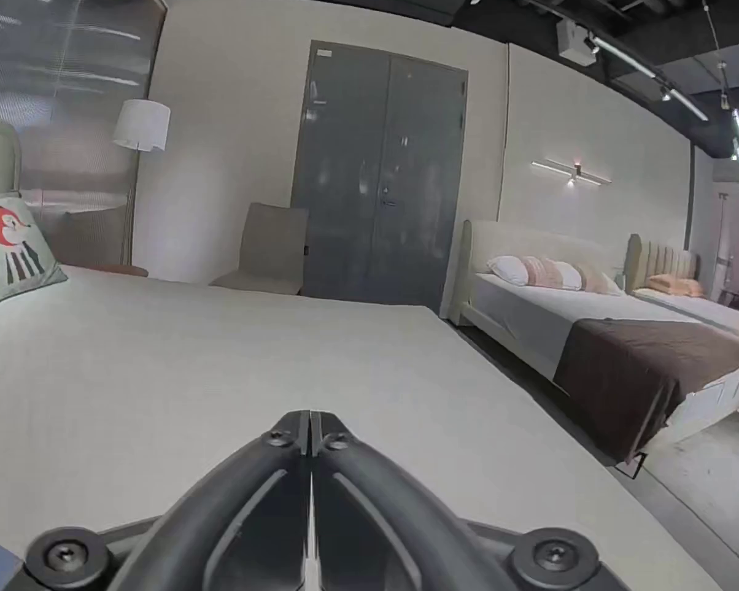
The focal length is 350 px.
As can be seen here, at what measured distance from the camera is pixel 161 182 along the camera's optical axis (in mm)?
2442

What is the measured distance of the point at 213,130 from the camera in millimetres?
2444

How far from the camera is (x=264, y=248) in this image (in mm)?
1922

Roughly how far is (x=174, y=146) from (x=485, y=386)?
2862 mm

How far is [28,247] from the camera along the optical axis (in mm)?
775

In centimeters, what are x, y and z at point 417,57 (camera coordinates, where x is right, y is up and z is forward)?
(49.1, 208.4, 261.1)

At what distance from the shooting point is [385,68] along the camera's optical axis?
2.592 m

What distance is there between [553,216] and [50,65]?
4202 mm

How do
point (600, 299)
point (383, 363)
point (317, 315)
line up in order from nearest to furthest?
point (383, 363) → point (317, 315) → point (600, 299)

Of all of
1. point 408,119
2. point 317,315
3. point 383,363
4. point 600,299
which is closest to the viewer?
point 383,363

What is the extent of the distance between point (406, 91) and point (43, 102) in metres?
2.713

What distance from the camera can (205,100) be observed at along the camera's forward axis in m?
2.364

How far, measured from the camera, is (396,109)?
2.705 meters

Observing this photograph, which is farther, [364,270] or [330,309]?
[364,270]

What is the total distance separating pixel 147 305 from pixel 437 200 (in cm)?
257.4

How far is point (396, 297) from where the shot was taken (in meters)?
3.137

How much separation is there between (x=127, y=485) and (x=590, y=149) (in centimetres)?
427.5

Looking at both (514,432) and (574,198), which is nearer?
(514,432)

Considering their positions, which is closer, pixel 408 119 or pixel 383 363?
pixel 383 363

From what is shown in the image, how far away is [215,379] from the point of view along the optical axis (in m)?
0.628

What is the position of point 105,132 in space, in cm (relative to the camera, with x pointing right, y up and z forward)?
(-183.3, 112.9, 178.3)

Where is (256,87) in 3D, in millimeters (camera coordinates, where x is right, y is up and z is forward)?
(-899, 1719, 2428)

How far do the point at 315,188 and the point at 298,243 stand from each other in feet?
3.255
